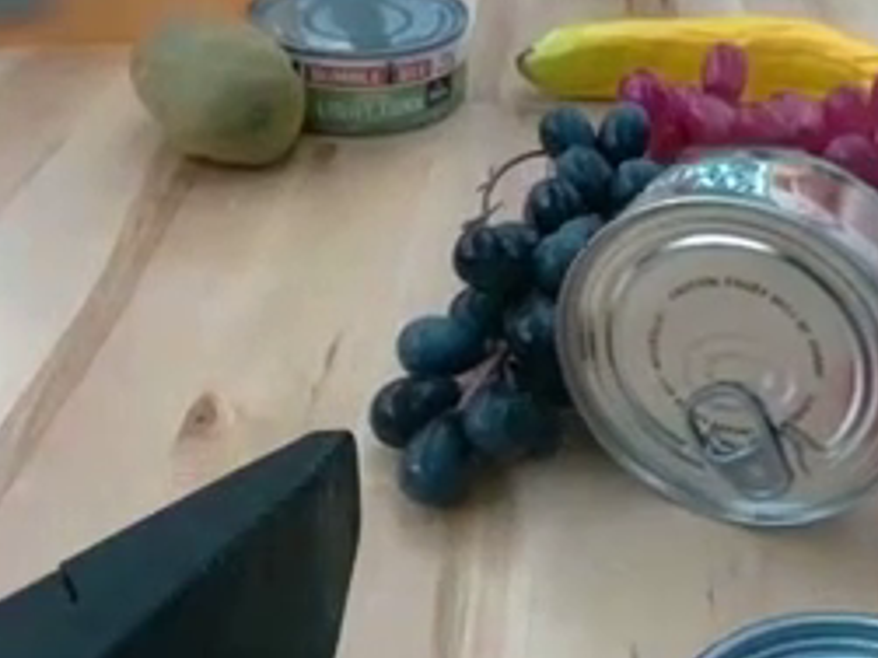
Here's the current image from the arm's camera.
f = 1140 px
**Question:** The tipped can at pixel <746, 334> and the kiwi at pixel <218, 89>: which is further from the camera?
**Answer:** The kiwi sits farther back.

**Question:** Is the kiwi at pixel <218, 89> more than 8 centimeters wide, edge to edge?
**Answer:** No.

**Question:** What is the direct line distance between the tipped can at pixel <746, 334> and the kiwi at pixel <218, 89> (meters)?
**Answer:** That's roughly 0.221 meters.

